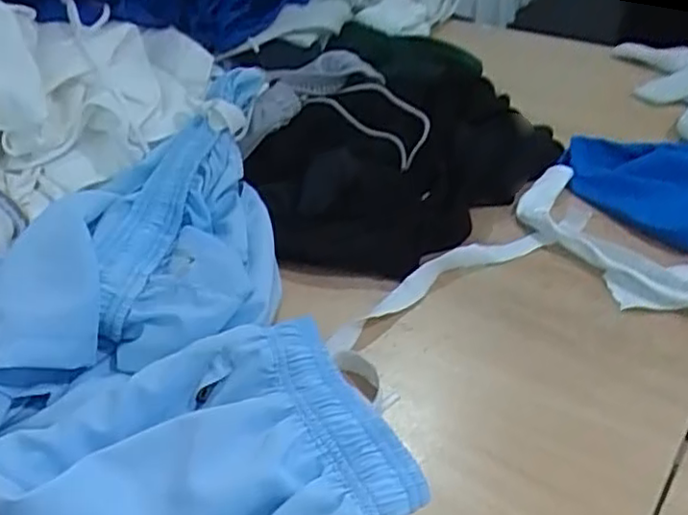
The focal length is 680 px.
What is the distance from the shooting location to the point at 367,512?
1.171 feet

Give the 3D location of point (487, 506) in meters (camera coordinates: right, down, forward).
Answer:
(0.088, 0.152, 0.416)

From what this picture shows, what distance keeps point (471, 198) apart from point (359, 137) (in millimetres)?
132

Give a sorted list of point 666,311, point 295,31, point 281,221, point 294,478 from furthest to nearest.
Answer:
point 295,31 → point 281,221 → point 666,311 → point 294,478

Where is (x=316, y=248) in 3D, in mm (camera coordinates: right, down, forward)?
(-25, -8, 623)

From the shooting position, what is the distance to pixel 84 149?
2.164ft

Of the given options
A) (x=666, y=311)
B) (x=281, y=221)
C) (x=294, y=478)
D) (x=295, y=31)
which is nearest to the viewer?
(x=294, y=478)

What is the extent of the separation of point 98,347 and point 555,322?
1.187 feet

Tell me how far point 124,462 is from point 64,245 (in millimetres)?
224

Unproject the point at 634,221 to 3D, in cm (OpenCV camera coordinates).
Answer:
(28.7, -3.6, 67.1)

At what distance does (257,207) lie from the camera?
63.8 cm

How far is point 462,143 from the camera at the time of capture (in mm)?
726

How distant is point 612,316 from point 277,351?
28.4 centimetres

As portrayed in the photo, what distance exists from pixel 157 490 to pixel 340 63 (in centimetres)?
53.6

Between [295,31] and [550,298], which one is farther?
[295,31]

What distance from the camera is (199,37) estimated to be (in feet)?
2.545

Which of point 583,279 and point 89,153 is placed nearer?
point 583,279

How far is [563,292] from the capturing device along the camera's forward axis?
587 mm

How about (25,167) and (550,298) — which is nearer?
(550,298)

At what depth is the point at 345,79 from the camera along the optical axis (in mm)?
754

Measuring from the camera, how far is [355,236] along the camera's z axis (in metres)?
0.631

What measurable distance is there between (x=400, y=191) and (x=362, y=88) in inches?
6.84

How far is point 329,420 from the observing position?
0.410 metres
